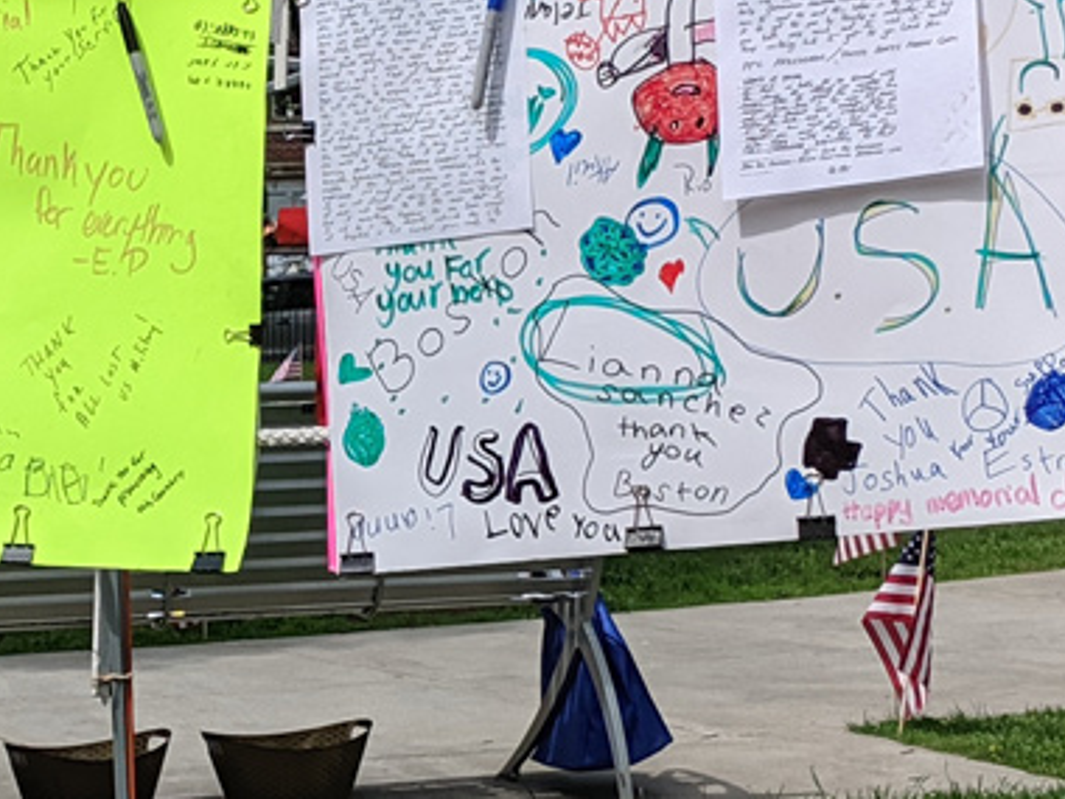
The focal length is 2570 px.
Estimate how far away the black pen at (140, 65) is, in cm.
514.8
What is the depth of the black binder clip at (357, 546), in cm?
509.0
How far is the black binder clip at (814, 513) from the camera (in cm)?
485.5
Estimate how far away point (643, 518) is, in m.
4.980
